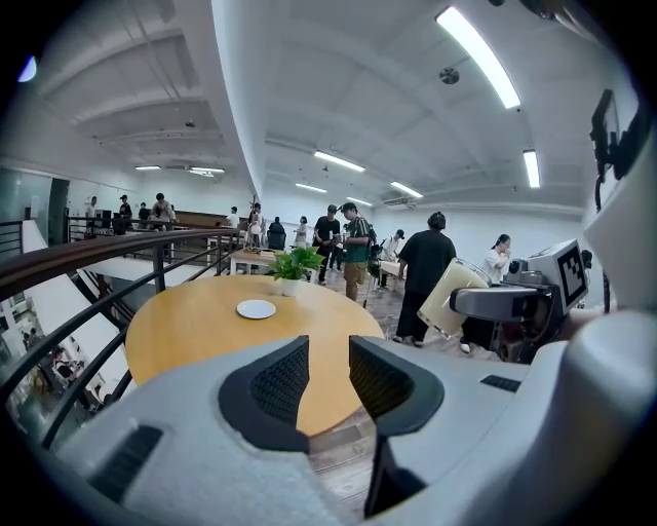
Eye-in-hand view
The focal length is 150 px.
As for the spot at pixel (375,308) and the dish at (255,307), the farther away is the spot at pixel (375,308).
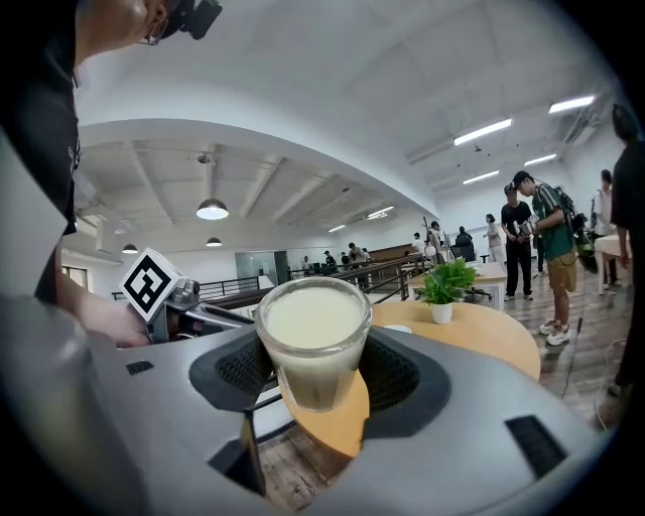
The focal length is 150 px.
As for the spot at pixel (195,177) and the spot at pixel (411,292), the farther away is the spot at pixel (195,177).
